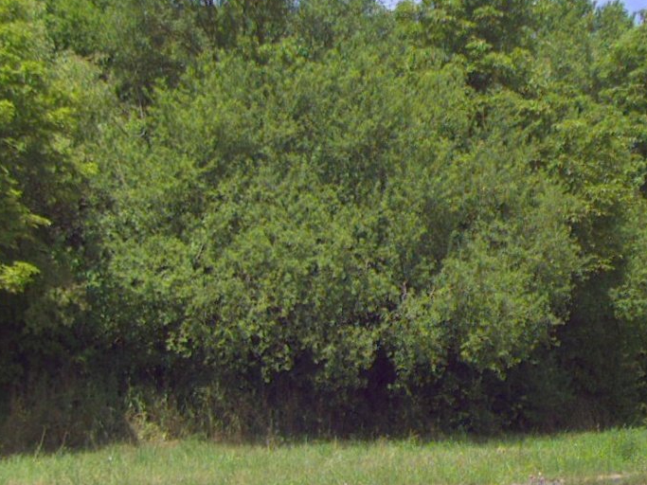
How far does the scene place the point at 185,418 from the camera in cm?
1516

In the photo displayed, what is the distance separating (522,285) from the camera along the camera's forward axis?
13.7 m

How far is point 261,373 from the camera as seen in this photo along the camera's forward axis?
16562 mm

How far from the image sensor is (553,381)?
19532 millimetres

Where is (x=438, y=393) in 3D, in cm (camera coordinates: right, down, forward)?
(229, 290, 1866)

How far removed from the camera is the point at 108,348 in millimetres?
15556

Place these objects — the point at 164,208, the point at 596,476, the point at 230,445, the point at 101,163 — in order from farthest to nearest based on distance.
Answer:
the point at 101,163 → the point at 164,208 → the point at 230,445 → the point at 596,476

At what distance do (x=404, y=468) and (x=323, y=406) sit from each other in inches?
251

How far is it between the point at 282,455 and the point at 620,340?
1137 centimetres

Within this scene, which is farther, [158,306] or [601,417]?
[601,417]

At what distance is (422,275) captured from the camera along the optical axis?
574 inches

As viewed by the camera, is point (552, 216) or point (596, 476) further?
point (552, 216)

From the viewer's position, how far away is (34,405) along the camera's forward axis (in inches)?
550

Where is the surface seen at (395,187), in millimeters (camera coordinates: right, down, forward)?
(1066, -779, 14397)

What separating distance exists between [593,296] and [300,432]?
6.36 m

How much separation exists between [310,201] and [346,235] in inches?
46.7

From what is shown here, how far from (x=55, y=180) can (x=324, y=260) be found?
5.35 metres

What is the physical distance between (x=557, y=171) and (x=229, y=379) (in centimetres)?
662

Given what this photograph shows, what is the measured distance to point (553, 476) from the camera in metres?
10.8

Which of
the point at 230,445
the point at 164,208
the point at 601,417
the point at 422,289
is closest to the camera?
the point at 230,445

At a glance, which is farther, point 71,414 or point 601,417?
point 601,417

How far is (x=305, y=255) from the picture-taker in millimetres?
13897

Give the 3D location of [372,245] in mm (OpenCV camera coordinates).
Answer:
(812, 74, 15714)
